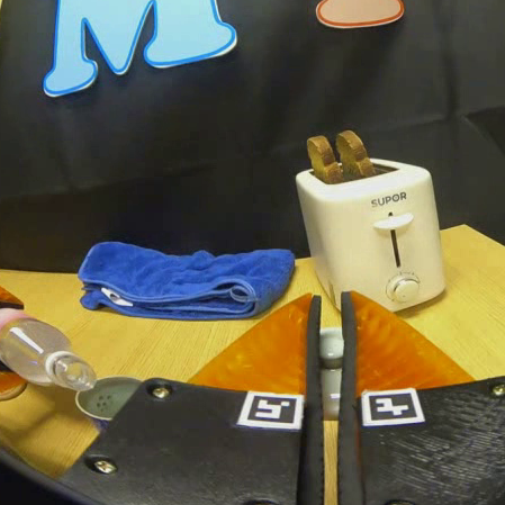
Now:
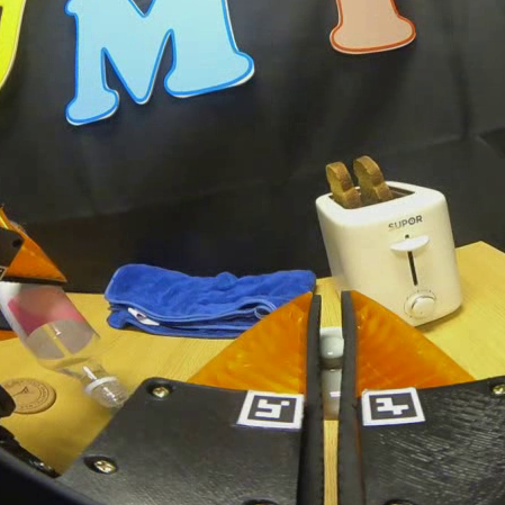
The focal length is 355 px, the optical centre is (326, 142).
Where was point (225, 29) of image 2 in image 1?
[209, 0]
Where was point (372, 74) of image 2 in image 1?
[358, 50]
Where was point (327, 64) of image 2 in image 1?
[312, 39]
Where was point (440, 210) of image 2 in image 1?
[425, 189]
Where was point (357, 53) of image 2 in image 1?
[343, 27]
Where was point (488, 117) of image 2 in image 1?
[475, 98]
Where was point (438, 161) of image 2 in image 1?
[422, 139]
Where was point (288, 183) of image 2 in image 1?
[268, 157]
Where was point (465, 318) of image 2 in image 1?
[449, 303]
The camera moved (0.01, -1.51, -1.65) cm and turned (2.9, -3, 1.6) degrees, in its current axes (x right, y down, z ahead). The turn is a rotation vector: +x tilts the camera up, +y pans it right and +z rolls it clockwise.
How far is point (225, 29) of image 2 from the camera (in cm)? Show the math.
Match in image 1: (209, 0)
Lens distortion: too large to triangulate
Depth by eye ~ 55.7 cm
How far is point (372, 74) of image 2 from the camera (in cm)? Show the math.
Match in image 1: (358, 50)
Lens distortion: too large to triangulate
Depth by eye ~ 59.6 cm
